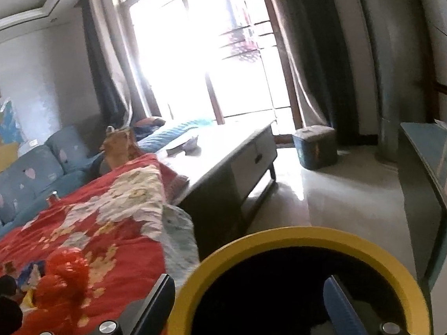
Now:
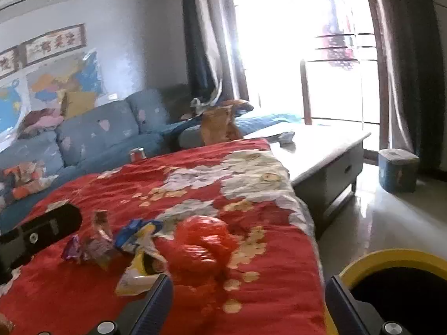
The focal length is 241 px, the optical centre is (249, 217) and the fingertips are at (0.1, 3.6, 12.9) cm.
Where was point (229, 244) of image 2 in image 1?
[77, 267]
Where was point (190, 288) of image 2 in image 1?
[44, 310]
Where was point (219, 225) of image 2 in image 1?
[72, 252]
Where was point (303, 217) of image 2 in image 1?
[159, 225]
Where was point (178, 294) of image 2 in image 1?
[33, 317]
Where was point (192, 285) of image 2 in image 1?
[46, 308]
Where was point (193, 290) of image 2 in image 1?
[46, 311]
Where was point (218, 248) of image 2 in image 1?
[68, 273]
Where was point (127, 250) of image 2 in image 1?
[25, 290]
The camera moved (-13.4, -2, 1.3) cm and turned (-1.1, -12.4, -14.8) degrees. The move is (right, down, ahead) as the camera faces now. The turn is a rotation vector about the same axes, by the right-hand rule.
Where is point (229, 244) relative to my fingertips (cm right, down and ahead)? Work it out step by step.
Same point in image 1: (77, 267)
Lens distortion: too large to triangulate
Depth ≈ 24.9 cm
Right of the camera = (x - centre x) * depth / focal length = (229 - 249) * 24.9 / 241 = -2.1 cm
Down from the camera = (y - centre y) * depth / focal length = (244 - 217) * 24.9 / 241 = 2.8 cm
Offset = (right, down, depth) - fingertips = (-2.1, 2.8, 24.9) - (0.1, 3.6, 12.9) = (-2.2, -0.8, 12.0) cm
Between the fingers? no
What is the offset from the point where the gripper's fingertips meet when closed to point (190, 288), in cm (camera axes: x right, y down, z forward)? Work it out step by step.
Same point in image 1: (44, 310)
Lens distortion: too large to triangulate
Depth ≈ 19.3 cm
Right of the camera ≈ -5.0 cm
Down from the camera ≈ 6.0 cm
Offset = (right, down, depth) - fingertips = (-5.0, 6.0, 19.3) - (0.1, 3.6, 12.9) = (-5.1, 2.4, 6.4) cm
Between the fingers? no
